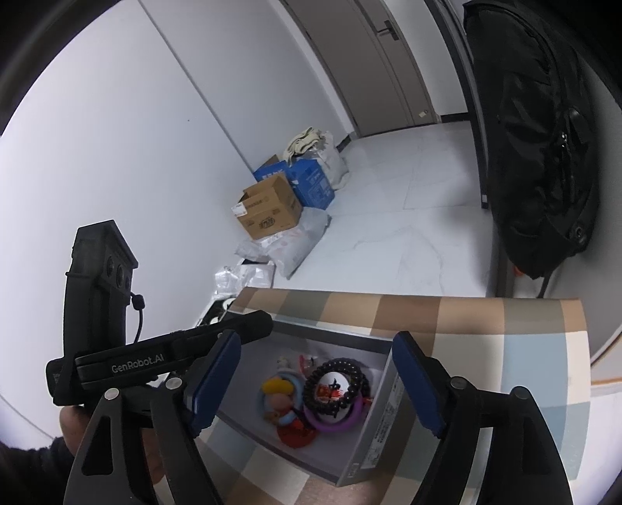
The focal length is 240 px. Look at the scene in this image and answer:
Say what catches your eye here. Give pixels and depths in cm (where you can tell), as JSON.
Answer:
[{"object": "purple ring", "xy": [329, 427]}, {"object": "black bead bracelet", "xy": [311, 389]}, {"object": "box", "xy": [384, 419], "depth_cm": 13.1}]

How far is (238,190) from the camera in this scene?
3.858 feet

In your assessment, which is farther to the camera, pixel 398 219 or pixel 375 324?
pixel 398 219

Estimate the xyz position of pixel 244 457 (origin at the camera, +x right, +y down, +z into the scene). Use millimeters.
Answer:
(-71, 182, 171)

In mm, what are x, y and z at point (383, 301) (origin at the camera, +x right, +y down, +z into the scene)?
(67, 33, 241)

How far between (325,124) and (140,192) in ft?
5.506

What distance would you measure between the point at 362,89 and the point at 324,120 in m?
0.516

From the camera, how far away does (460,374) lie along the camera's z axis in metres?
0.151

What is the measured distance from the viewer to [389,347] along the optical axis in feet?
0.482

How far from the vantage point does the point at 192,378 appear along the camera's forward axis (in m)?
0.071

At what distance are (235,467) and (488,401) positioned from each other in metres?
0.229

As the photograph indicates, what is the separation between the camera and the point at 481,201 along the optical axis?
30.28 inches

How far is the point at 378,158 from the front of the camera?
1599 millimetres

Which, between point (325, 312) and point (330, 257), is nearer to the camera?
point (325, 312)

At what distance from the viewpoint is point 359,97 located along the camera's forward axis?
6.065 feet

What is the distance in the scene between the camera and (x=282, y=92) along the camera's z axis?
1407 millimetres

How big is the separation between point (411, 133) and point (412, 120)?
0.254 m

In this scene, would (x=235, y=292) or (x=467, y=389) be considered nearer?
(x=467, y=389)
